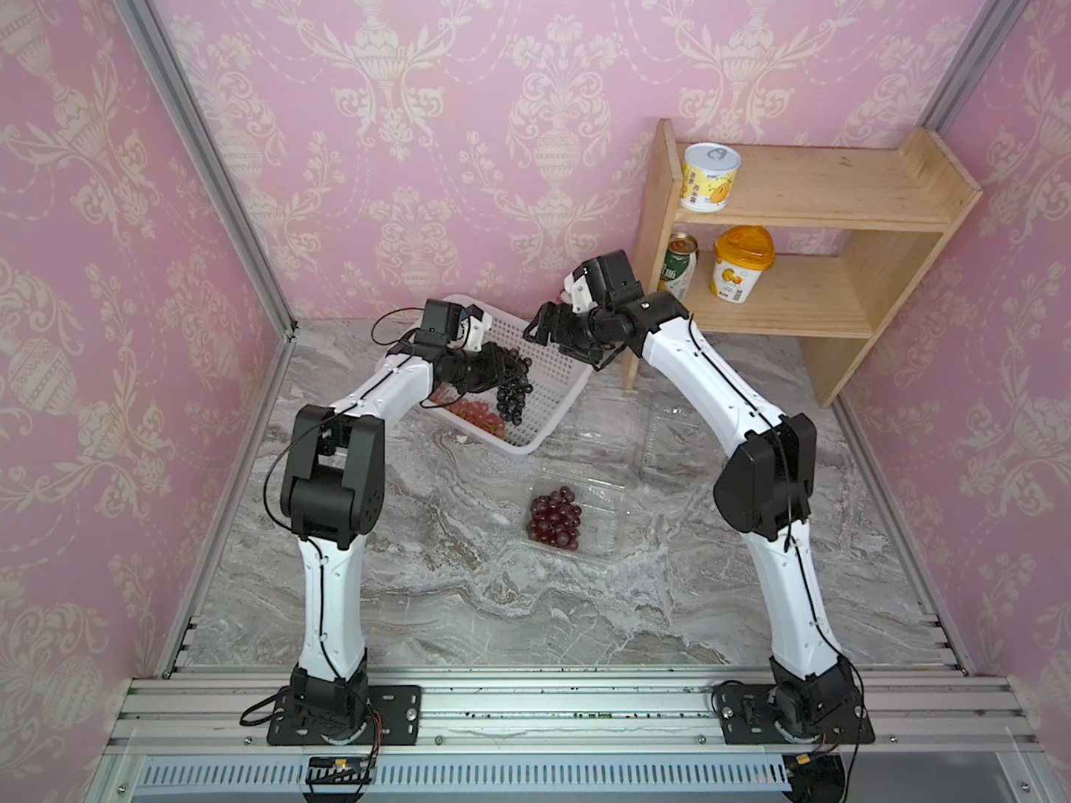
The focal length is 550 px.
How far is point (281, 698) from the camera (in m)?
0.77
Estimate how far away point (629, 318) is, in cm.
69.9
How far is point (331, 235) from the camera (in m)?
1.09
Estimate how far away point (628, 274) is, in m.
0.75
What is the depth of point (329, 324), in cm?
123.6
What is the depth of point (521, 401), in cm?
98.3
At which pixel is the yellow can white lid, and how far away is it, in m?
(709, 175), 0.732 m
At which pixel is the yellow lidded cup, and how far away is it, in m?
(742, 253), 0.896 m
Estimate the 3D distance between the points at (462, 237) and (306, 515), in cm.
67.1
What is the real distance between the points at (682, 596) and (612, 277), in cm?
50.6
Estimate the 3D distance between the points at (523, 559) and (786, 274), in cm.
69.7
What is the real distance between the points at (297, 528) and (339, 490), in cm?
6.3
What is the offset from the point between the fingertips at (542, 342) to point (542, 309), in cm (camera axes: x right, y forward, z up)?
-0.2, -8.5, 4.6
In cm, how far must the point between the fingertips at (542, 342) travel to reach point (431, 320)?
20.3
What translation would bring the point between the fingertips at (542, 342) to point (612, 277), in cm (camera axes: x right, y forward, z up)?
8.8, -19.2, 7.6
